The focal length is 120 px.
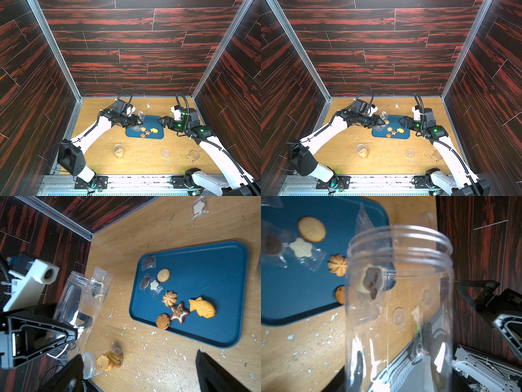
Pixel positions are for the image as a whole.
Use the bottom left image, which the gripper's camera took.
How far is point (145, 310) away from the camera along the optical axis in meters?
0.388

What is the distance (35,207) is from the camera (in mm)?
643

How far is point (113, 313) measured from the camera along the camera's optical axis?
499mm

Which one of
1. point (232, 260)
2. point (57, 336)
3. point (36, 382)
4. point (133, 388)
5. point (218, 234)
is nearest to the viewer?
point (57, 336)

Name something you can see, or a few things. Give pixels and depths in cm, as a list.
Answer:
- cookies (178, 313): 29.5 cm

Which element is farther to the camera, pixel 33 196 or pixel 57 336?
pixel 33 196

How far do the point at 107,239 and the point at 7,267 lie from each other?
522 millimetres

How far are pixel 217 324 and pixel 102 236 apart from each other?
677 mm

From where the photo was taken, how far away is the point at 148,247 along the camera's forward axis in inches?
17.07

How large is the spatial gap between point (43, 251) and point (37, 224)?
0.128 m

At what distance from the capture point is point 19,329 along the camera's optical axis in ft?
0.550

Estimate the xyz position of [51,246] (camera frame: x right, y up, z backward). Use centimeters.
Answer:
(-44.1, 25.0, -70.2)

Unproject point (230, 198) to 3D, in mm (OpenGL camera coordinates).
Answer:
(250, 224, -277)

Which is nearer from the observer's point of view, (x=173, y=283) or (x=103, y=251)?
(x=173, y=283)

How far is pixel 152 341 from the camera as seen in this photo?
1.160 feet

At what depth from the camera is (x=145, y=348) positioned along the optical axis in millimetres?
366

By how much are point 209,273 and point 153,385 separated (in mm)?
315

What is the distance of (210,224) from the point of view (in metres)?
0.297
